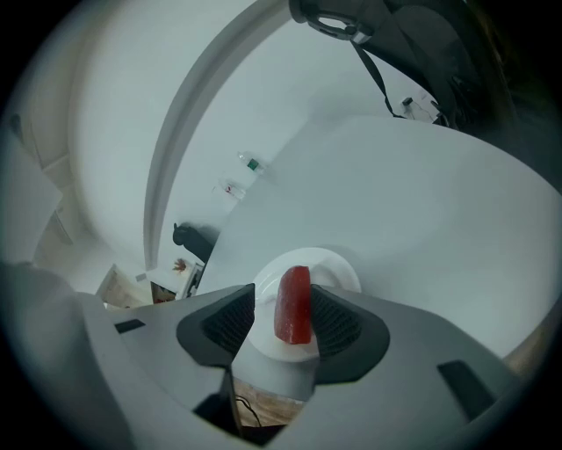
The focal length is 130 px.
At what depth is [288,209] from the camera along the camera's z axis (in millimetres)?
294

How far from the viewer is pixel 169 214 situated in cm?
114.5

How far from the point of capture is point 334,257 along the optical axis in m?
0.128

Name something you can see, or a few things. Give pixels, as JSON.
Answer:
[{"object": "meat", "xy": [294, 306]}, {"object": "plate", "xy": [338, 269]}]

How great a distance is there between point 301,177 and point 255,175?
68.5 centimetres

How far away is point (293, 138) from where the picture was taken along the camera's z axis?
73.1 cm

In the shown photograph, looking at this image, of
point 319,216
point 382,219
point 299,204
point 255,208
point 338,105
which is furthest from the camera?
point 338,105

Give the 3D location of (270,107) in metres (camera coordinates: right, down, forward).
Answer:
(-0.061, -0.689, 0.648)

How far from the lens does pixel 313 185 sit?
0.872 feet

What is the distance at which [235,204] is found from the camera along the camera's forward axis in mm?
1086

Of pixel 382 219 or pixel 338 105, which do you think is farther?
pixel 338 105

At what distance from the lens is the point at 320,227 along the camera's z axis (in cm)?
18.7

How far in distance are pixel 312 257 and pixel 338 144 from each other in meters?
0.278

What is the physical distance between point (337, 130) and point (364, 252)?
1.210 ft

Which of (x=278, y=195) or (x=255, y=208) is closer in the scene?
(x=278, y=195)

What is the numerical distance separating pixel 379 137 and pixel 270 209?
0.307m

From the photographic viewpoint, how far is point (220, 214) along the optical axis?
1.158 meters

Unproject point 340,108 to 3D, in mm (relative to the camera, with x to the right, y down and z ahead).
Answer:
(365, -703, 628)
